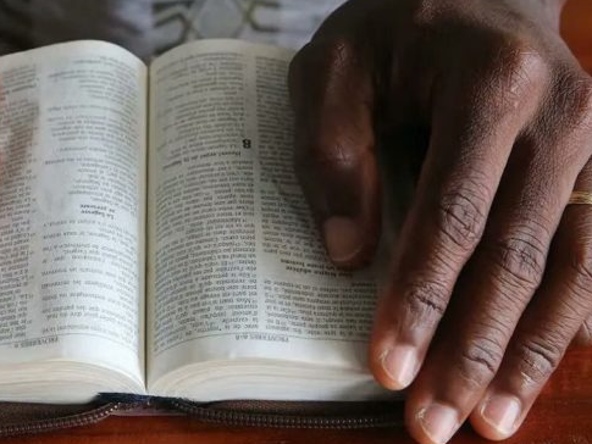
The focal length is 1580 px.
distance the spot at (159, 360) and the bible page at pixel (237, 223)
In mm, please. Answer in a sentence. The direct distance between the spot at (159, 360) and the bible page at pixel (237, 223) works out to 50 millimeters.
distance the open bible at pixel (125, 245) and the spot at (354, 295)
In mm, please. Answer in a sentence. The direct distance between the open bible at pixel (125, 245) and the spot at (354, 295) works out to 69 millimeters.
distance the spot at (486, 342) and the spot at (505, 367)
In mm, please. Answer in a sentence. The direct distance between the spot at (486, 342) and the spot at (505, 367) works out to 15 millimeters.
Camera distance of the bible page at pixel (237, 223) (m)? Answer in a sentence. From the viewpoint of this photo, the bible page at pixel (237, 223) is 0.471 meters away.
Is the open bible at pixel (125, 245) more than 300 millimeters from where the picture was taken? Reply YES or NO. YES
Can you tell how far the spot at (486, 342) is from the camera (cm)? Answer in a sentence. The distance from the camera to the spot at (486, 342) is 43.4 centimeters.
